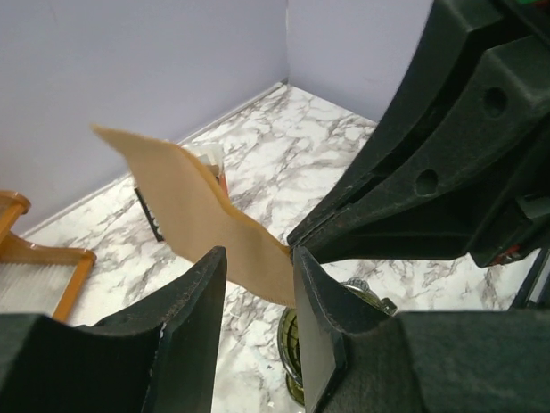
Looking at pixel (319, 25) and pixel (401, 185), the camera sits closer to pixel (401, 185).
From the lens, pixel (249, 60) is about 87.8 centimeters away.
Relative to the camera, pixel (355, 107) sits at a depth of 91.5 centimeters.
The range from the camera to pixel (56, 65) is 55.9 centimeters.
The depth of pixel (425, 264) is 58.2 centimeters.
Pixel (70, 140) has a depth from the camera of 64.0 centimeters.
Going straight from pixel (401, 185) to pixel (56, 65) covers 62.9 centimeters.
